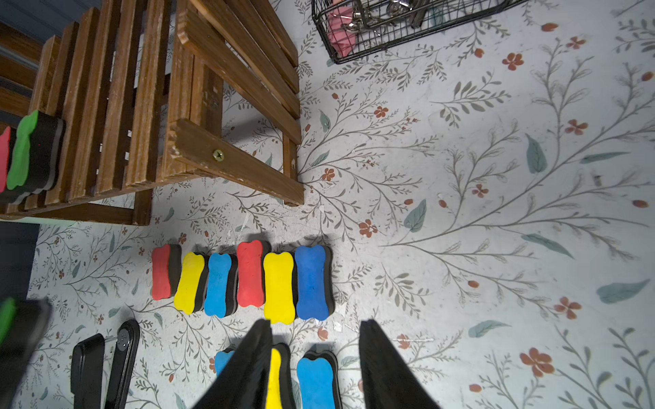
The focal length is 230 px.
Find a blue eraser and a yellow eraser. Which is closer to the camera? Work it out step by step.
Blue eraser: at (315, 305), depth ≈ 23.5 cm
Yellow eraser: at (278, 263), depth ≈ 26.1 cm
Comparison: 23.5 < 26.1
Answer: blue eraser
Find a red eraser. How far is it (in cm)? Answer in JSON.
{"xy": [251, 252], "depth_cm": 27.7}
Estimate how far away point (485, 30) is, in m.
0.239
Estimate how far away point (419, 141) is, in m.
0.246
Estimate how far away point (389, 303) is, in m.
0.229
